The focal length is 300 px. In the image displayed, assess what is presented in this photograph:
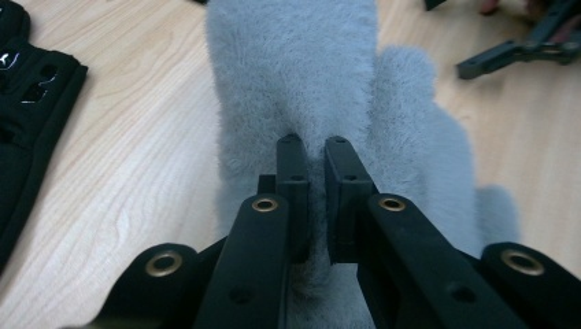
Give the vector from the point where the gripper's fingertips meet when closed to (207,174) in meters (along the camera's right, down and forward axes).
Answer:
(-0.065, 0.005, 0.085)

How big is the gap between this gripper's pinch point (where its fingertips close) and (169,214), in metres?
0.115

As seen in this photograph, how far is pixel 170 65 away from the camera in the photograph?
0.225 metres

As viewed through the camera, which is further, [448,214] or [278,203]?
[448,214]

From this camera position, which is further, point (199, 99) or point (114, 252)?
point (199, 99)

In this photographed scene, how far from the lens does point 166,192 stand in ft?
0.619

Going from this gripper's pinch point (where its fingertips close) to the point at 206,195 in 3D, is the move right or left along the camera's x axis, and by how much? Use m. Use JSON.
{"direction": "left", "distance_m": 0.064}

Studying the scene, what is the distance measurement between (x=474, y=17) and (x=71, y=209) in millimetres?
374

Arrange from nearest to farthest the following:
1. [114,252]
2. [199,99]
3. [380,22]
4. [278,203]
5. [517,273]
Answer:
[517,273], [278,203], [114,252], [199,99], [380,22]

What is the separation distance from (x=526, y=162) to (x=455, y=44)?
0.399ft

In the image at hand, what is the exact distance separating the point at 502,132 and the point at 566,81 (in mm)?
100

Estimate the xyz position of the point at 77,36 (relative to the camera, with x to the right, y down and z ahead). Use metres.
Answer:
(-0.163, -0.098, 0.225)

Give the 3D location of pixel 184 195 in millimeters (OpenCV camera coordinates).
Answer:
(-68, 19, 189)

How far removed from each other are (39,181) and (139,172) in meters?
0.056

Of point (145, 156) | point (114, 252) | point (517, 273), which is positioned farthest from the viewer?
point (145, 156)

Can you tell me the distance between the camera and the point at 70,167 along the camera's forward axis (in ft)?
0.614

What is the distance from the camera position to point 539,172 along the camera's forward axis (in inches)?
9.00

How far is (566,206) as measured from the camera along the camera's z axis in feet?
0.722

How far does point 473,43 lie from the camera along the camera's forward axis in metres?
0.277

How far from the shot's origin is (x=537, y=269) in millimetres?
57

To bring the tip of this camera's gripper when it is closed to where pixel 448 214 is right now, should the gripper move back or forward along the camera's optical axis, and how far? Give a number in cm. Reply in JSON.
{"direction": "forward", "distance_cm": 7.6}

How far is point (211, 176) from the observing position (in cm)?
19.7

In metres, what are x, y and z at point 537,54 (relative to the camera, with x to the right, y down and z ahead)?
(0.179, -0.080, 0.213)

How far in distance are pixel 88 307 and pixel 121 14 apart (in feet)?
0.705

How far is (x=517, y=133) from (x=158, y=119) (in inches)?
11.00

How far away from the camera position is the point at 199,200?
7.45 inches

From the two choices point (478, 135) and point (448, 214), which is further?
point (478, 135)
